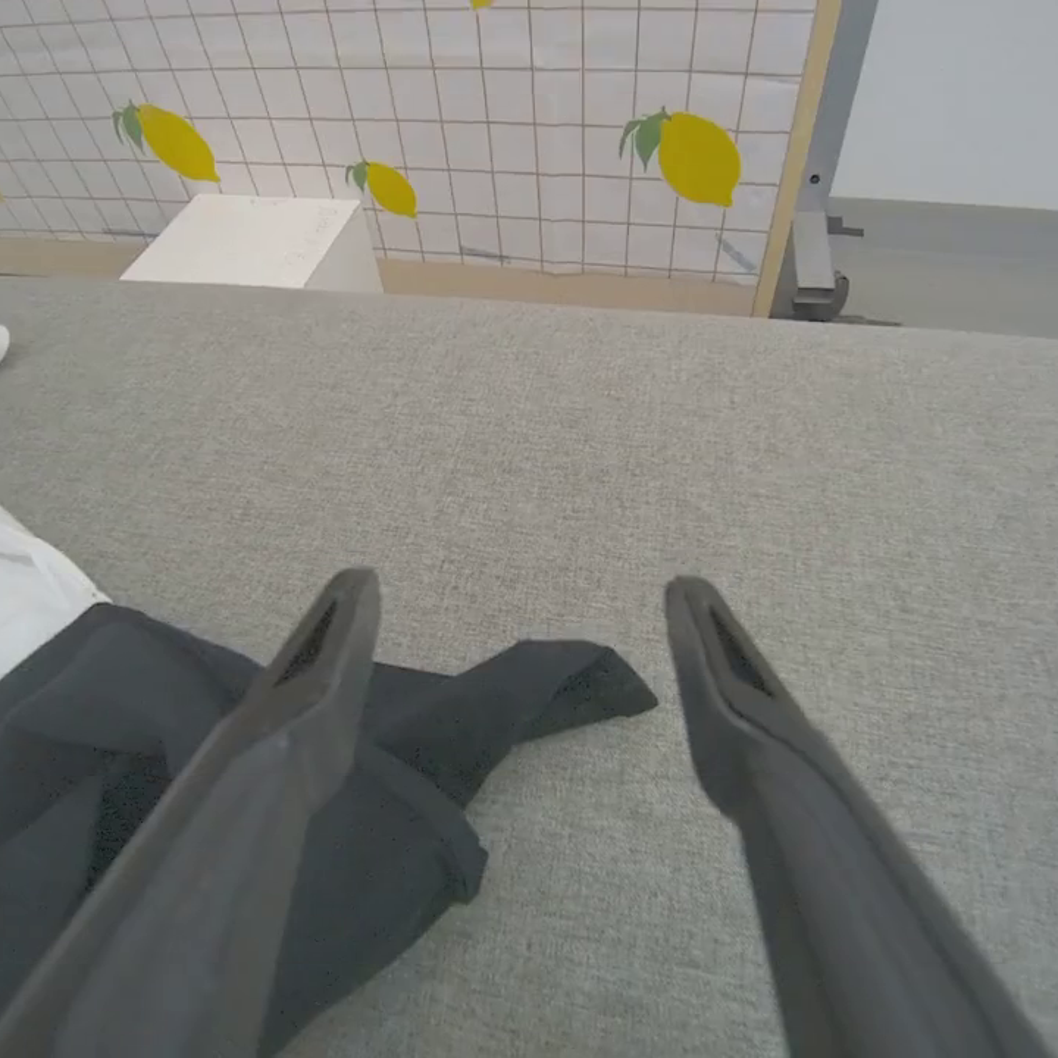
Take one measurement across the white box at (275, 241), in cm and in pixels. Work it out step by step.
Actual span ≈ 24.2 cm
Edge pixels: (158, 237), (371, 246)
Span in pixels = sqrt((371 - 158)^2 + (246 - 237)^2) = 213 px
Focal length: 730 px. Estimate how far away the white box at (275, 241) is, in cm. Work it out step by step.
Distance from the camera = focal length * actual span / span in pixels = 730 * 24.2 / 213 = 82.9 cm
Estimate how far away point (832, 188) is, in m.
0.85
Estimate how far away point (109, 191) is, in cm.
90.9
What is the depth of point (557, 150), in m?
0.73
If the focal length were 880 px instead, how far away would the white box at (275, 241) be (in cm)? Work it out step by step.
Distance from the camera = focal length * actual span / span in pixels = 880 * 24.2 / 213 = 100.0 cm
